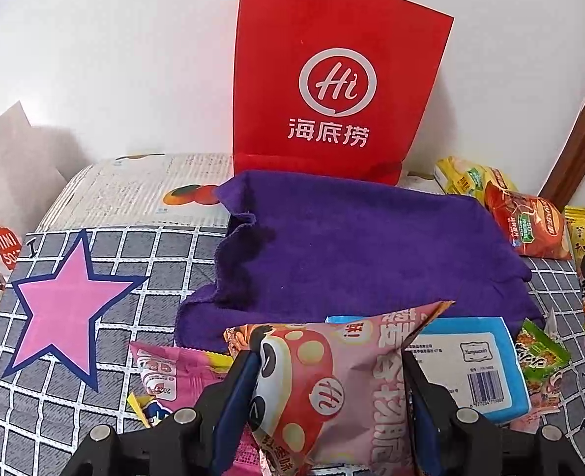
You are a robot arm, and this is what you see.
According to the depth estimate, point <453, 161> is 43.7cm from the camera.
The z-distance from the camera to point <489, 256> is 32.1cm.
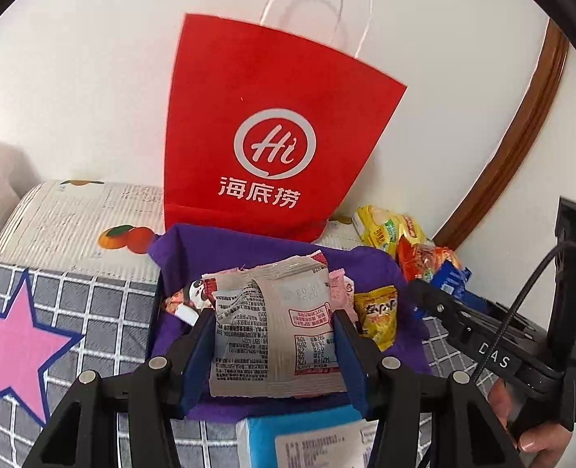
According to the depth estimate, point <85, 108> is 23.9cm from the camera.
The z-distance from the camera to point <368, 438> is 15.3cm.
